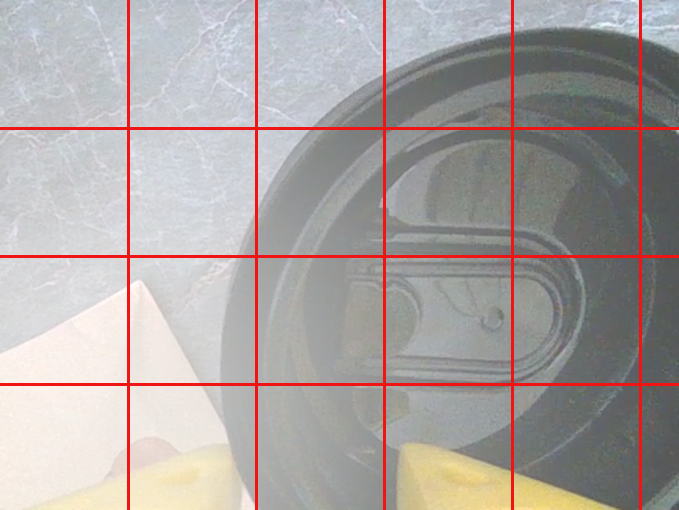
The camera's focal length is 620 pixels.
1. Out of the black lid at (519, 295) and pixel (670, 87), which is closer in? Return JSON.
{"value": "pixel (670, 87)"}
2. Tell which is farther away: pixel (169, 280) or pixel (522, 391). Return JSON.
{"value": "pixel (169, 280)"}
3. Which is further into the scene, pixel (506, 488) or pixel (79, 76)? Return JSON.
{"value": "pixel (79, 76)"}
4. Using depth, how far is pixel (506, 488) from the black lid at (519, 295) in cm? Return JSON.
{"value_cm": 4.6}
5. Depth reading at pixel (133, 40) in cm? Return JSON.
{"value_cm": 16.2}
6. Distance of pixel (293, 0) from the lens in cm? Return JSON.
{"value_cm": 15.0}
